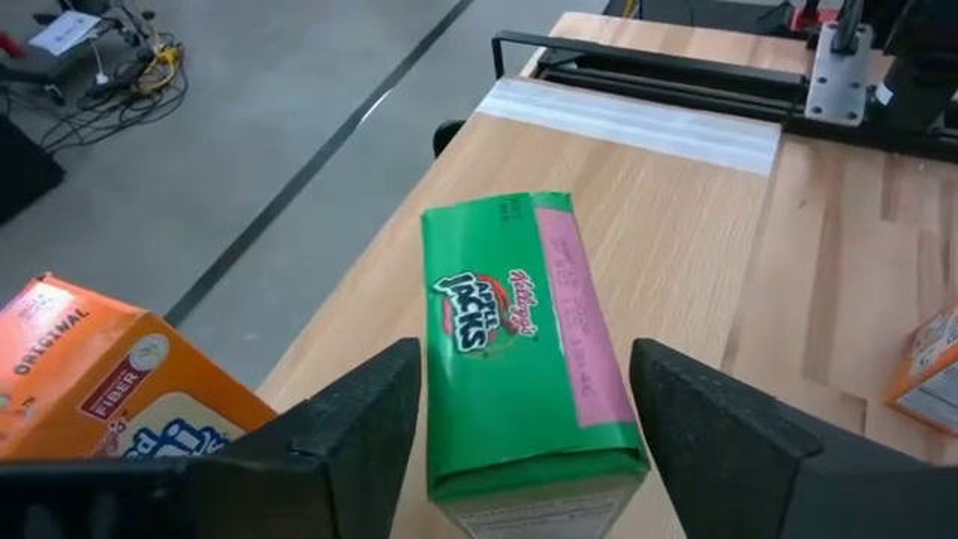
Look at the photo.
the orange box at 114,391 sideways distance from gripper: 101 millimetres left.
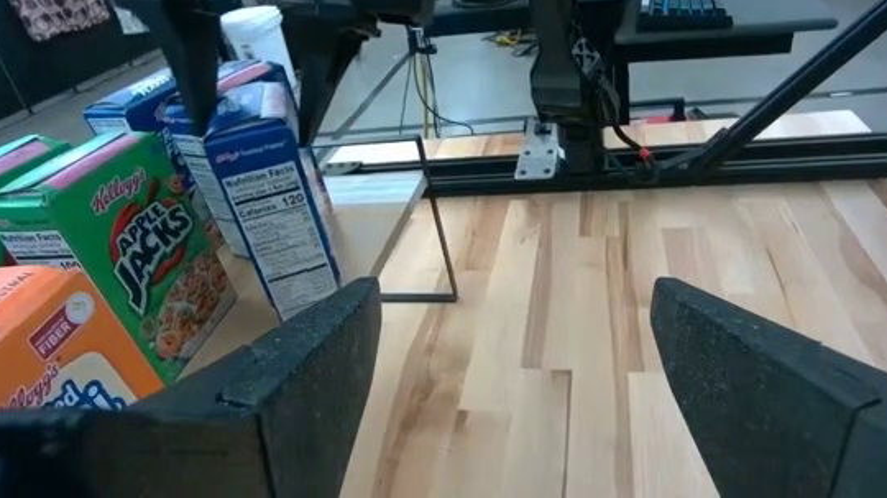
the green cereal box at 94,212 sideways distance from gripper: 188 millimetres left.
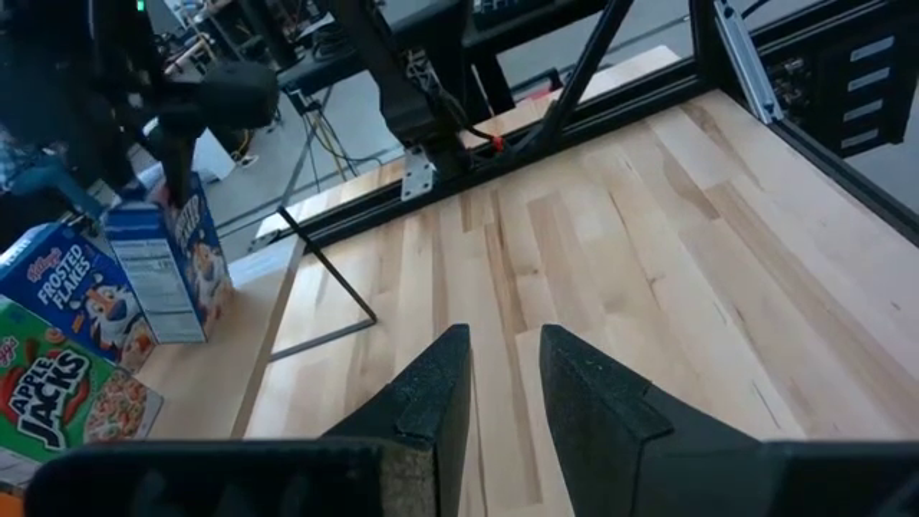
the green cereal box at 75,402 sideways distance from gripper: 260 millimetres left.
